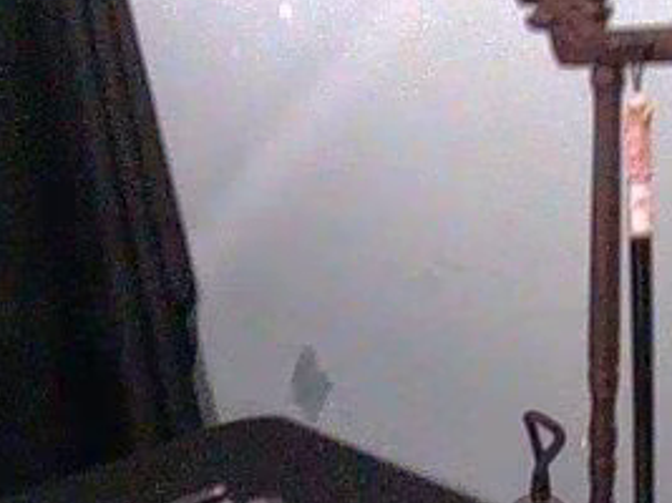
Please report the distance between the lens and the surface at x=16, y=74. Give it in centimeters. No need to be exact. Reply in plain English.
That's 99 centimeters.
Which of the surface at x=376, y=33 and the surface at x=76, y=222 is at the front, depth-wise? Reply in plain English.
Going with the surface at x=376, y=33.
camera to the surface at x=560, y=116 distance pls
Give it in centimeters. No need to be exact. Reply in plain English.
Approximately 60 centimeters.
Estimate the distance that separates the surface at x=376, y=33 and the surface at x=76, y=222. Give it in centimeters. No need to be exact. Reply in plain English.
About 44 centimeters, straight-line.
